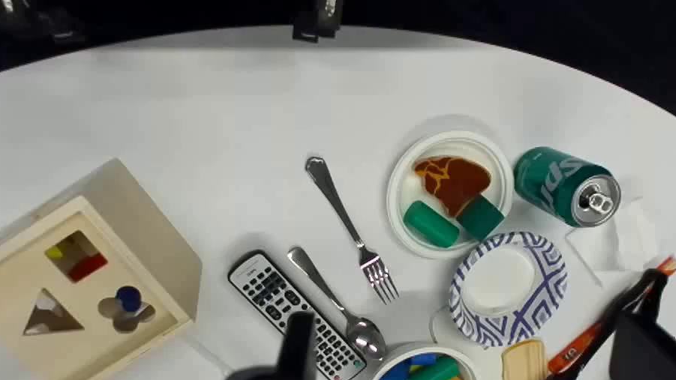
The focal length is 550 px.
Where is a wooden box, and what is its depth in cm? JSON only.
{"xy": [86, 291], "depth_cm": 46.3}
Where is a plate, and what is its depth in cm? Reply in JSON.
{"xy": [396, 195], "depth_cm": 61.4}
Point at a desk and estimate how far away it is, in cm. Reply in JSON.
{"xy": [196, 126], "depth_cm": 55.0}
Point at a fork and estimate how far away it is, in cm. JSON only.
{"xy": [371, 264], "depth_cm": 65.1}
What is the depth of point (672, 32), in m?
1.43
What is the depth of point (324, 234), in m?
0.63
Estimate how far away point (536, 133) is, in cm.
63.2
